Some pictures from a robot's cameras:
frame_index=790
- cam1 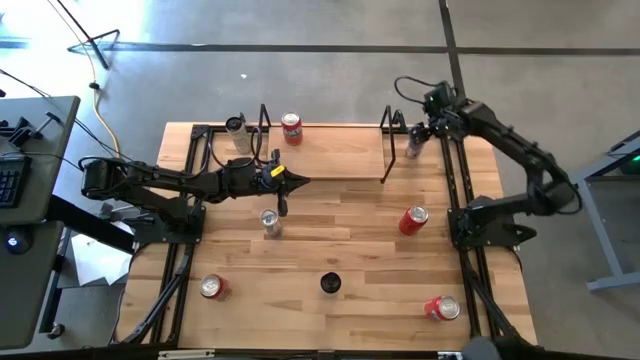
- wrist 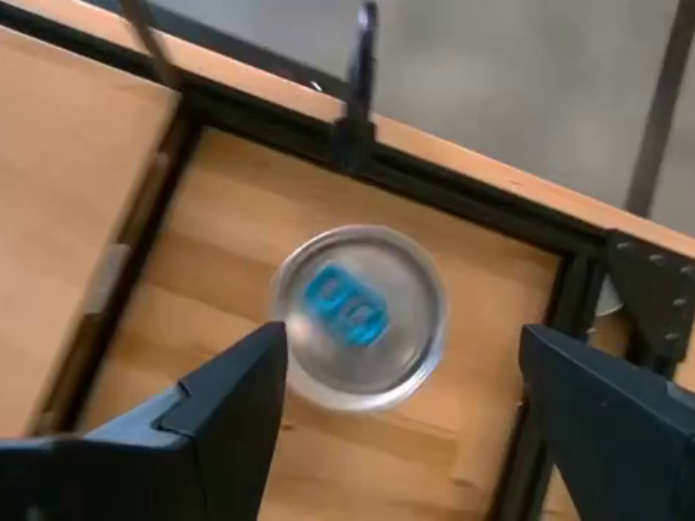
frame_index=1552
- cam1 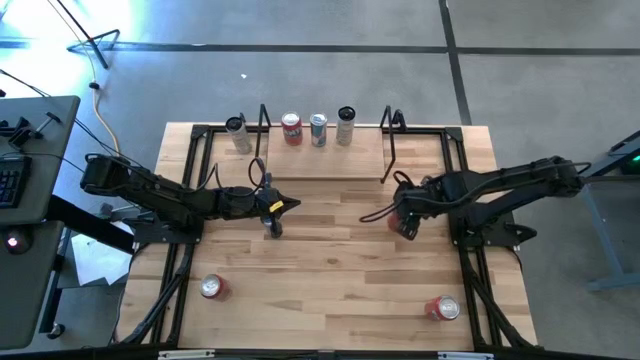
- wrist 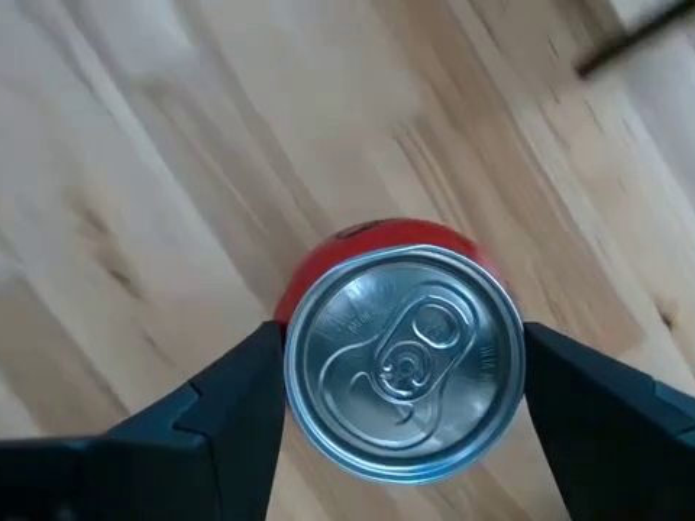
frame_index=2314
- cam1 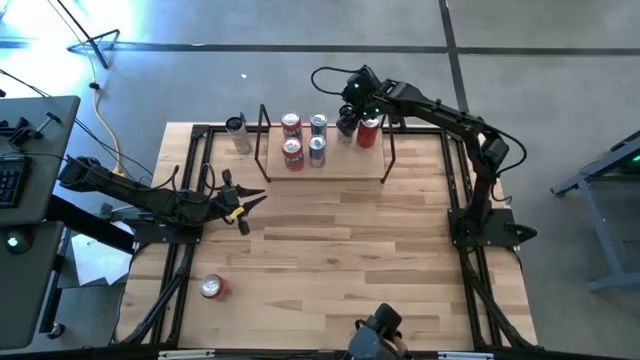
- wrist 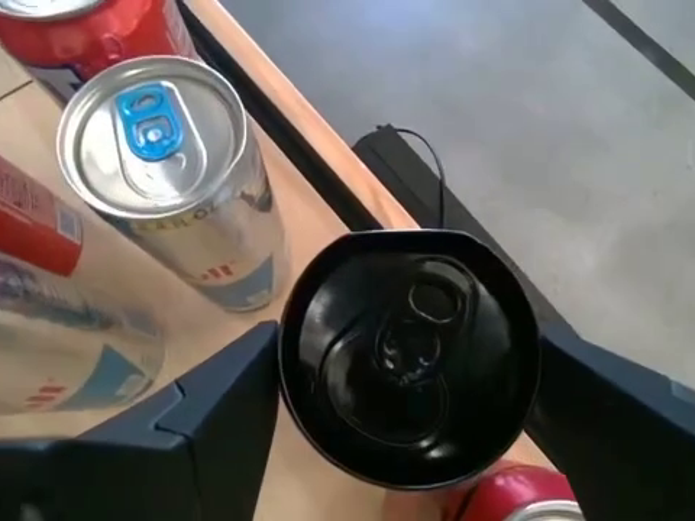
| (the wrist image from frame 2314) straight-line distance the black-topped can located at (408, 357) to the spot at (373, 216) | 20.4 cm. |
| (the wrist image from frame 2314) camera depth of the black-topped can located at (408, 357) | 9.4 cm. |
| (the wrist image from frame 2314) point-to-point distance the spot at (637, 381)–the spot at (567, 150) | 135.7 cm. |
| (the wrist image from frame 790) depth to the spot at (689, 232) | 117.8 cm. |
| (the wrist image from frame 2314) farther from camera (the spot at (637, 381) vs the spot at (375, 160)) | The spot at (375, 160). |
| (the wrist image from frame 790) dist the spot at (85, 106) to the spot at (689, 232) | 139.0 cm. |
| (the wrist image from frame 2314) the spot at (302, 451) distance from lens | 23.6 cm. |
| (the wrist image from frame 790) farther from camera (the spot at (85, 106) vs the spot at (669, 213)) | The spot at (669, 213). |
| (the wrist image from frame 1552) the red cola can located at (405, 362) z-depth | 10.5 cm. |
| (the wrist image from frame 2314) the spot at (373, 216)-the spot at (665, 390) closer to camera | The spot at (665, 390). |
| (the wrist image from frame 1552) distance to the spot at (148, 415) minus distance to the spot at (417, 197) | -18.1 cm. |
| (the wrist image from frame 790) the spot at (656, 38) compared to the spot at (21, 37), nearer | The spot at (21, 37). |
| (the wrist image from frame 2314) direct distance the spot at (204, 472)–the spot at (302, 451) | 18.4 cm. |
